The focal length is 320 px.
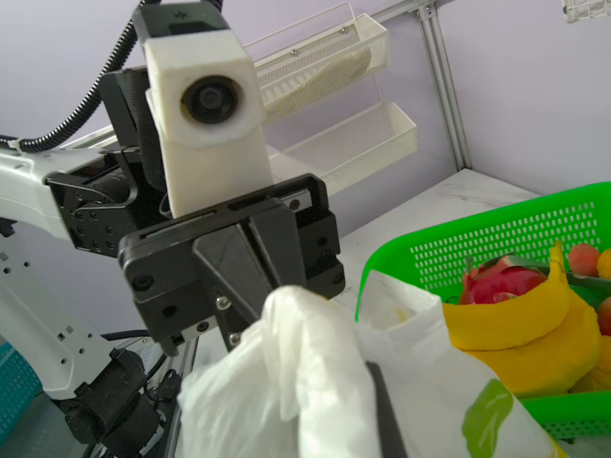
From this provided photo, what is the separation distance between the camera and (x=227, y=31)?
0.114 m

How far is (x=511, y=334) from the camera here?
0.257 m

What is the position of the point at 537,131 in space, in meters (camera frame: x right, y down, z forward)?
(0.417, -0.163, 0.508)

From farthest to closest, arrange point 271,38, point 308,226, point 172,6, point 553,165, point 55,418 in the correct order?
point 55,418
point 271,38
point 553,165
point 308,226
point 172,6

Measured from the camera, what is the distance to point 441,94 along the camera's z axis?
2.330ft

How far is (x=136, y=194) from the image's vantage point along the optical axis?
0.241m

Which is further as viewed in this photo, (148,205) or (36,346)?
(36,346)

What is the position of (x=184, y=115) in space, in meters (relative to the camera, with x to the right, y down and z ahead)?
(-0.040, -0.037, 0.114)

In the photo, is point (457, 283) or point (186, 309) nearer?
point (186, 309)

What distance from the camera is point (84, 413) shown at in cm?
47.0

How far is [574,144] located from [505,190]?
0.173 metres

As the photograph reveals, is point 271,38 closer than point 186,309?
No

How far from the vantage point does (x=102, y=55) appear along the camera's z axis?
0.608 meters

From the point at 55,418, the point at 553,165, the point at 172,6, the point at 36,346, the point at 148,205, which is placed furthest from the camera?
the point at 55,418

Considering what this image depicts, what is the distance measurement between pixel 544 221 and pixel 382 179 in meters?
0.422

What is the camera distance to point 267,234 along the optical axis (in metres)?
0.146

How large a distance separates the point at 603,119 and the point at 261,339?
1.811ft

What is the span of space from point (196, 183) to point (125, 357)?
0.425 metres

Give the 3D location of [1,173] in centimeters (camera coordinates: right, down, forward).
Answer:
(-24.1, -4.5, 29.8)

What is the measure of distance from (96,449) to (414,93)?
84.5cm

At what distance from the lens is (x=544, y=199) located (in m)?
0.382

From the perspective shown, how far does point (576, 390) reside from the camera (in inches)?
9.73

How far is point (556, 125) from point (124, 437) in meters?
0.769
